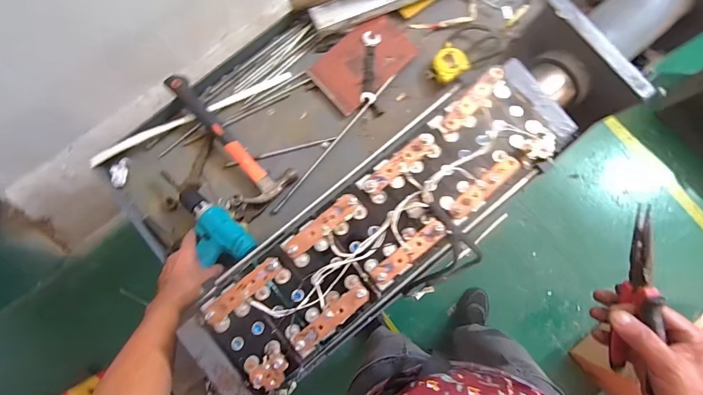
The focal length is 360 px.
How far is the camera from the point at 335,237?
45.4cm

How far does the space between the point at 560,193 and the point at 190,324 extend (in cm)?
146.4

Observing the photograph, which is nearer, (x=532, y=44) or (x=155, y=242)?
(x=532, y=44)

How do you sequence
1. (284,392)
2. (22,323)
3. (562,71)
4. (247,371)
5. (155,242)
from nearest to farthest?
(247,371)
(284,392)
(562,71)
(155,242)
(22,323)

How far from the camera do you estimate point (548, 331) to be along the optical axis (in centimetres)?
140.2

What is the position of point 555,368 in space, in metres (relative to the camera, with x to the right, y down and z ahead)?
(0.784, 0.660, 1.393)

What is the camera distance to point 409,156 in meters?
0.463

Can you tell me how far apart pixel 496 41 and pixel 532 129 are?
1.364 feet

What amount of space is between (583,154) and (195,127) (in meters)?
1.468

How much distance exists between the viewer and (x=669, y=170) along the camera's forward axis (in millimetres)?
1479

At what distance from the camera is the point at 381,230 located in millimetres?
454

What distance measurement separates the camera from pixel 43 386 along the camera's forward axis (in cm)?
137.2

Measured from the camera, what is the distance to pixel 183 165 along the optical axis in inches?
30.71

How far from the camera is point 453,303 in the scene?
1412 mm

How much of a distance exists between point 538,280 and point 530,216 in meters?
0.252

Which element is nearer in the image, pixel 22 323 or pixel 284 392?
pixel 284 392

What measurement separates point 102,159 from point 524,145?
2.546 ft

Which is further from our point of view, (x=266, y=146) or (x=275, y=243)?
(x=266, y=146)

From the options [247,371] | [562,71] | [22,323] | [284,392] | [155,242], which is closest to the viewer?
[247,371]

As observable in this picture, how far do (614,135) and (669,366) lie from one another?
1458 millimetres

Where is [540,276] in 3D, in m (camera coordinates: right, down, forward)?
(0.748, 0.314, 1.429)

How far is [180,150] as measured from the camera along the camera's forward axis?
2.598ft

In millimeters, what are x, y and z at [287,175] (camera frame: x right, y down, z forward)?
(-130, -44, 737)
